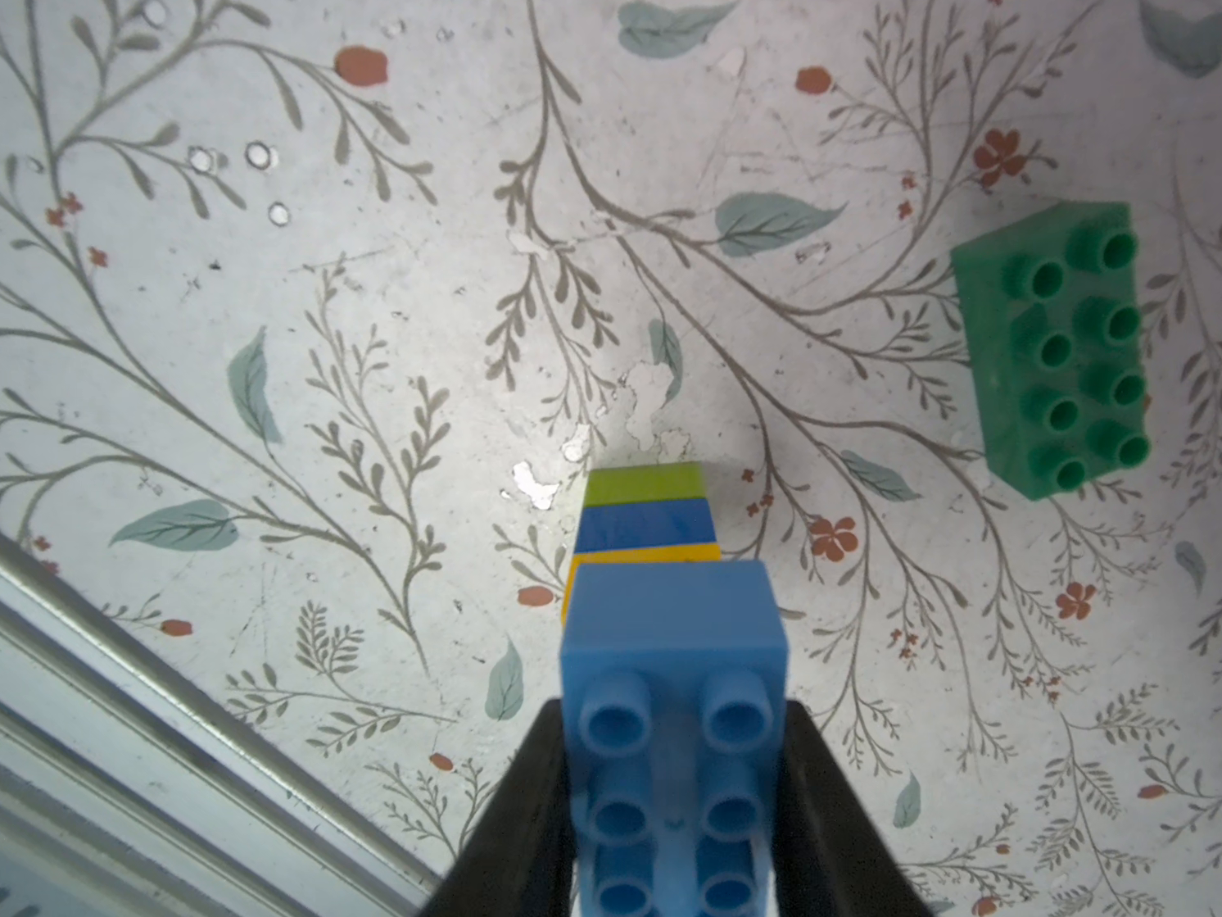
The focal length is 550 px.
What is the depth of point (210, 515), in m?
0.152
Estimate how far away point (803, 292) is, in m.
0.144
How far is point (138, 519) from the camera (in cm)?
15.1
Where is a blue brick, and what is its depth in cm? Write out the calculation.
Pixel: (676, 642)
Edge pixels: (566, 744), (781, 741)
Apparent span = sqrt((781 - 566)^2 + (744 - 741)^2) = 215 px
True span: about 2.9 cm
Depth = focal length * true span / apparent span = 550 * 2.9 / 215 = 7.4 cm
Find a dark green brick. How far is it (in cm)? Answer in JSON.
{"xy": [1052, 324], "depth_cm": 13.0}
